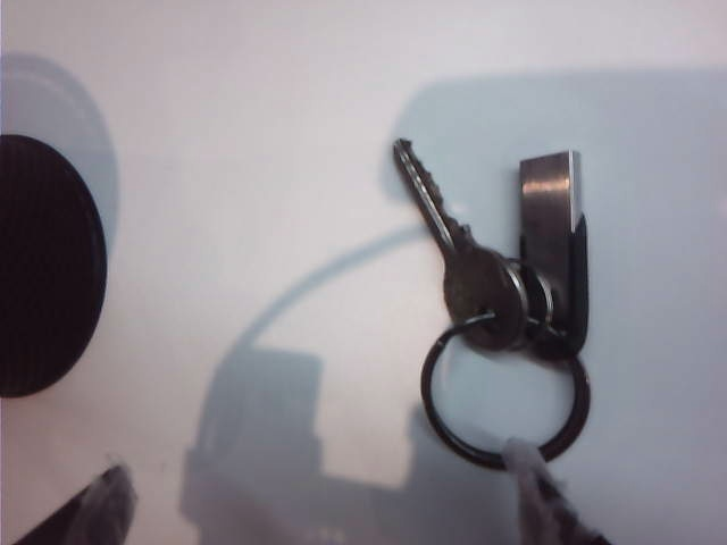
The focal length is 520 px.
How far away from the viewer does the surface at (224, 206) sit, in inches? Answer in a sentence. From the lens, the surface at (224, 206) is about 5.7 in away.
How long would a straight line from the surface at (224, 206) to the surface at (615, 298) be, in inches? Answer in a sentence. The distance from the surface at (224, 206) to the surface at (615, 298) is 4.0 in.
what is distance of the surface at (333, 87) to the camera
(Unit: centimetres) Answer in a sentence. From the lens, the surface at (333, 87) is about 13.5 cm away.
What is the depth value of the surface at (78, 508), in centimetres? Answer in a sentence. The surface at (78, 508) lies at roughly 8.0 cm from the camera.
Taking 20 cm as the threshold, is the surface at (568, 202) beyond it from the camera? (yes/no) No
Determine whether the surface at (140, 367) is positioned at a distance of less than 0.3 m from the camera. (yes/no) Yes
